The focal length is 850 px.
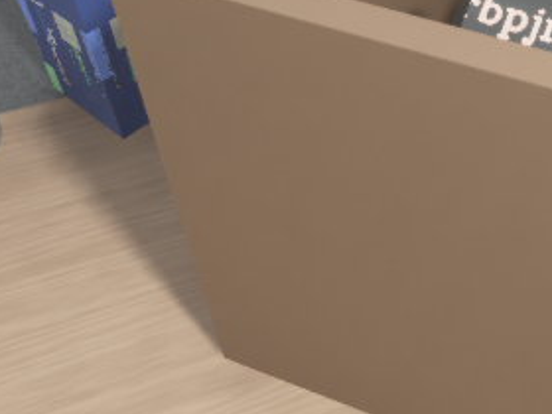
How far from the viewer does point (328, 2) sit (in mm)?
246

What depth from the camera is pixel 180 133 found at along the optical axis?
309mm

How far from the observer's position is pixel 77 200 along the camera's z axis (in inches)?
20.25

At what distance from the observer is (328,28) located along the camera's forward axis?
0.239 m

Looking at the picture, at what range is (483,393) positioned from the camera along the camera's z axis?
1.102 ft

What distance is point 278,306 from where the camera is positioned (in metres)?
0.366

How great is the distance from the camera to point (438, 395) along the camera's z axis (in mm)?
355
